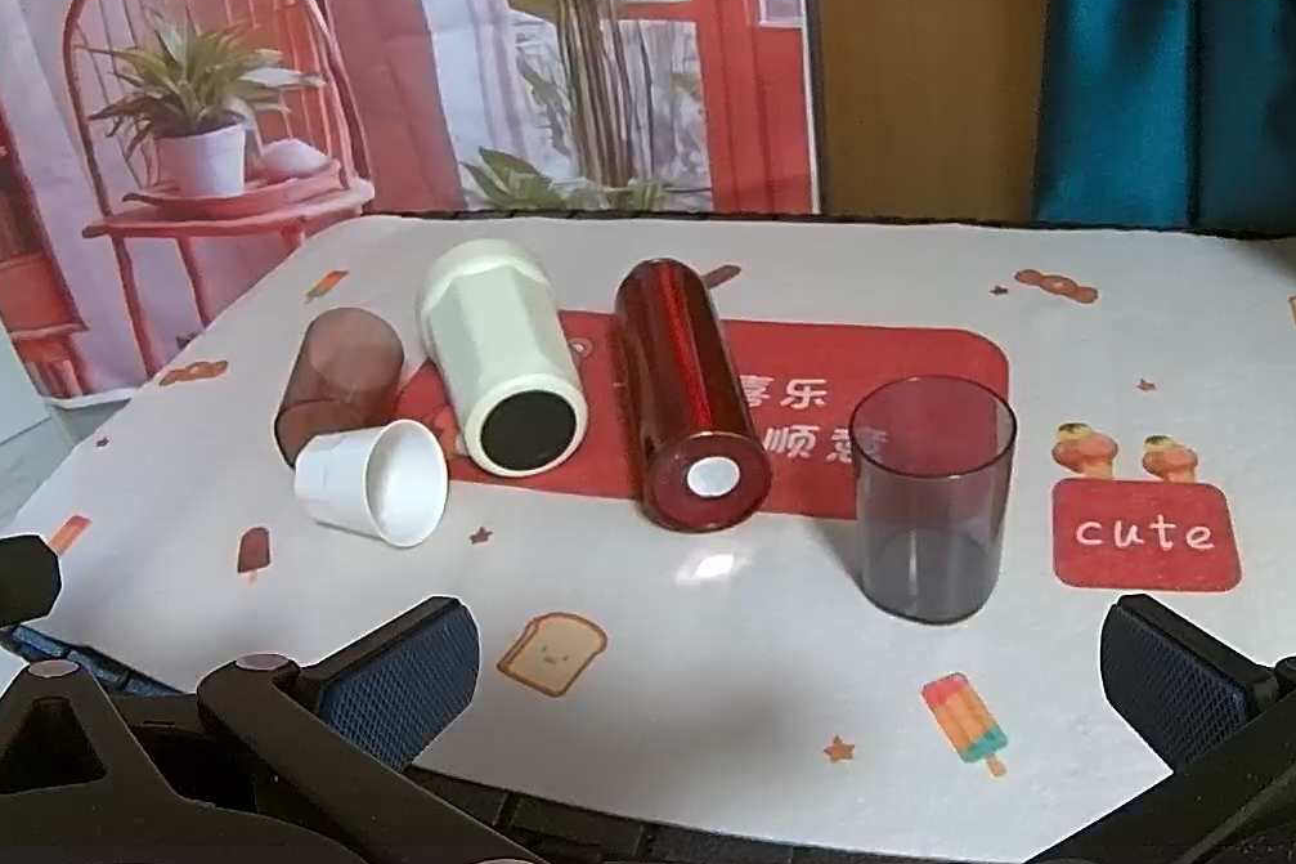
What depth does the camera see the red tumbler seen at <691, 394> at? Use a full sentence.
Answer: Measured from the camera, the red tumbler seen at <691, 394> is 0.49 m away.
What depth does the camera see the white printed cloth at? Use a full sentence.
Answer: Measured from the camera, the white printed cloth is 0.53 m away.
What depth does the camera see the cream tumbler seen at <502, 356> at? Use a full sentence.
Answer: Measured from the camera, the cream tumbler seen at <502, 356> is 0.49 m away.
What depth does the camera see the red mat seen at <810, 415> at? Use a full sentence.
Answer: Measured from the camera, the red mat is 0.55 m away.
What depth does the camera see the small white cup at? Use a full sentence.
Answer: Measured from the camera, the small white cup is 0.45 m away.
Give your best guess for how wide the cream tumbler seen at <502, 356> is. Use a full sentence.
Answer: For the cream tumbler seen at <502, 356>, the width is 0.07 m.
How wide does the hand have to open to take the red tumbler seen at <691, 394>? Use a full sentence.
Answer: In reality, the red tumbler seen at <691, 394> is 0.06 m wide.
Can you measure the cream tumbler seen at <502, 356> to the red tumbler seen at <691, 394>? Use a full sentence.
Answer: Going straight from the cream tumbler seen at <502, 356> to the red tumbler seen at <691, 394> covers 0.10 m.
